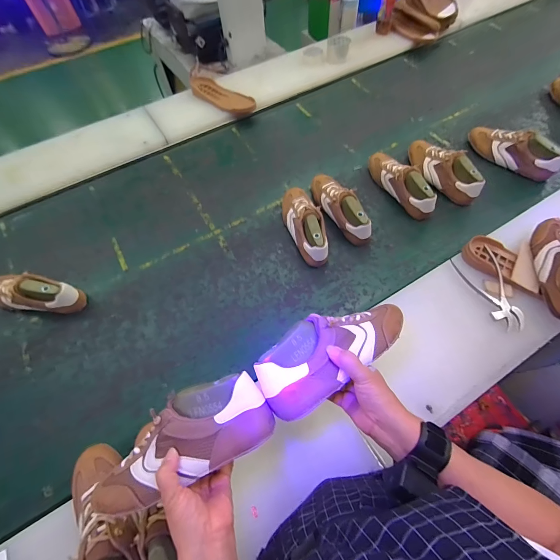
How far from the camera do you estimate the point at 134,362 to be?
66.6cm

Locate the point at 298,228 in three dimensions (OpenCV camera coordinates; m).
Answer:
(0.049, -0.134, 0.767)

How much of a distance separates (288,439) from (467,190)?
0.79 meters

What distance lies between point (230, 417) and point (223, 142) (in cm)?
98.0

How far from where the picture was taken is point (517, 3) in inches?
59.18

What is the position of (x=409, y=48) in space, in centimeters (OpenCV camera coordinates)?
(57.6, -102.7, 130.7)

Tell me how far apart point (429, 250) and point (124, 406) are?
2.683 ft

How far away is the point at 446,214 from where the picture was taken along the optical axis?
0.85 m

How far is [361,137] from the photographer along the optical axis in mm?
1036

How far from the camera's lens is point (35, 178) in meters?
0.96

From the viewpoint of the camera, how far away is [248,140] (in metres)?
1.06

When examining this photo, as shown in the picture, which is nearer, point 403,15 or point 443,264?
point 443,264

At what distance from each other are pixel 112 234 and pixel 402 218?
84.1cm

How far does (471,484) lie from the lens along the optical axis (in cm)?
31.7

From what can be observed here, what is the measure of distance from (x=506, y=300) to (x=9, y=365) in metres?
1.11

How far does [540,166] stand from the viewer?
864 mm

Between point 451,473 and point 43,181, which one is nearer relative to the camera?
point 451,473

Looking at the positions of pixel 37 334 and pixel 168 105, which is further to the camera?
pixel 168 105

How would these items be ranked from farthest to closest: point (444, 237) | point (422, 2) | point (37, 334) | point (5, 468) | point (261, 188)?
point (422, 2), point (261, 188), point (444, 237), point (37, 334), point (5, 468)

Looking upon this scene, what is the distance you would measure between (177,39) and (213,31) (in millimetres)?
352

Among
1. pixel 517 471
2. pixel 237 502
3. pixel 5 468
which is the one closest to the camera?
pixel 237 502

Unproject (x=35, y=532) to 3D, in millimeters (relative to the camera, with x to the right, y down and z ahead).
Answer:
(-401, 413, 482)

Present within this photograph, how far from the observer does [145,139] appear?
1.02 metres
